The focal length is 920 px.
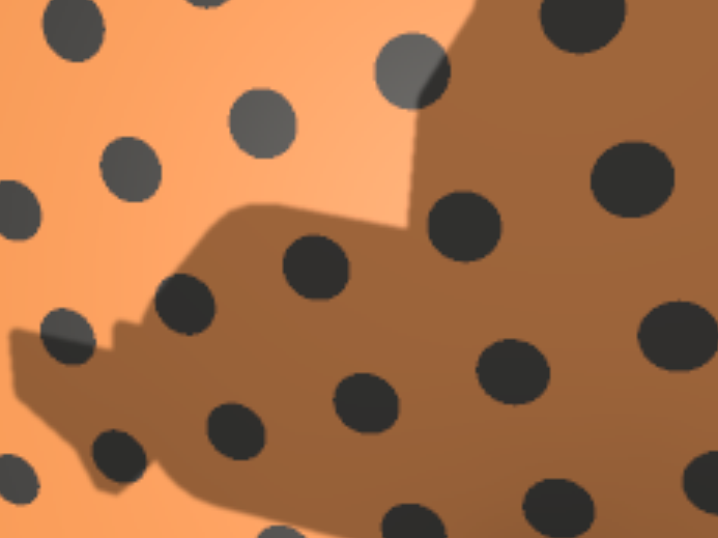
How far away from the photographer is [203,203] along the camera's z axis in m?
0.145

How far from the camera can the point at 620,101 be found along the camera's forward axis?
0.127 m

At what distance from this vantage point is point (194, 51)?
13.7cm

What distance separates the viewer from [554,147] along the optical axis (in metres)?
0.131

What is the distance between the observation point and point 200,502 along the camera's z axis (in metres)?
0.163

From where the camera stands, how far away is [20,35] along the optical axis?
142mm

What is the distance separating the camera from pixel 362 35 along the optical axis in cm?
13.1
